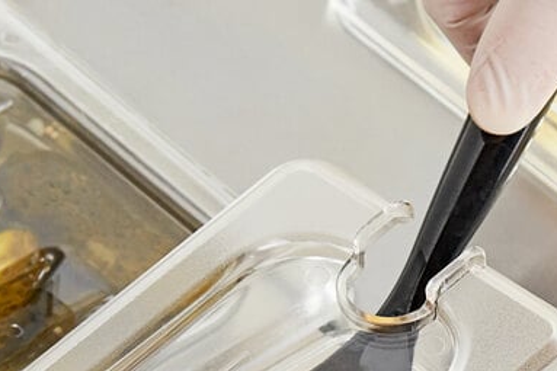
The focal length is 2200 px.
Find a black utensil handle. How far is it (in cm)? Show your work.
Location: (457, 208)
Opposite edges: (393, 313), (550, 101)
Span in the image = √((550 - 393)² + (313 - 101)²) = 264 px
True span ≈ 7.5 cm
Distance from the camera = focal length · true span / span in the image = 2200 · 7.5 / 264 = 62.5 cm
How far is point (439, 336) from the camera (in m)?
0.633
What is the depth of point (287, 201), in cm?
65.5
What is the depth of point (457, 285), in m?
0.637
